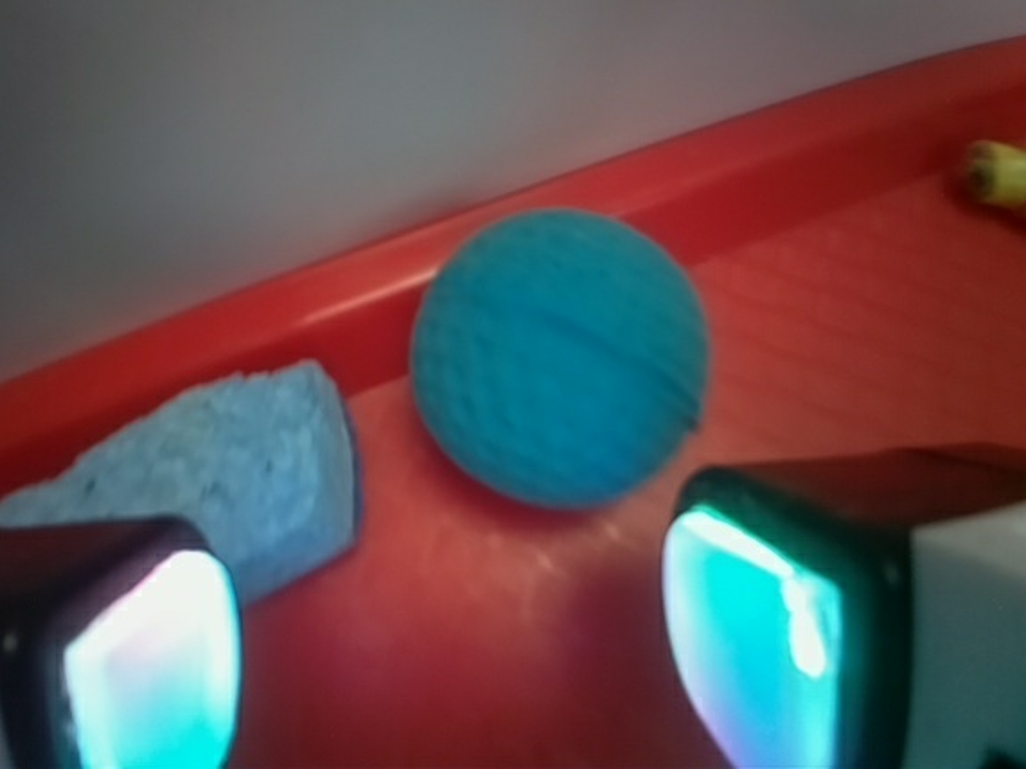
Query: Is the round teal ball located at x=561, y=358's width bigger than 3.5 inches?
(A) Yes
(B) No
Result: B
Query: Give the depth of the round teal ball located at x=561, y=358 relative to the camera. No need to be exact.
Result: 3 inches.
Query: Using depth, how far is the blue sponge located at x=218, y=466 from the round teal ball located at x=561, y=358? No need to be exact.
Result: 2 inches.
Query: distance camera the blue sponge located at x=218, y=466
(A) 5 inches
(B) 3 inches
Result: B
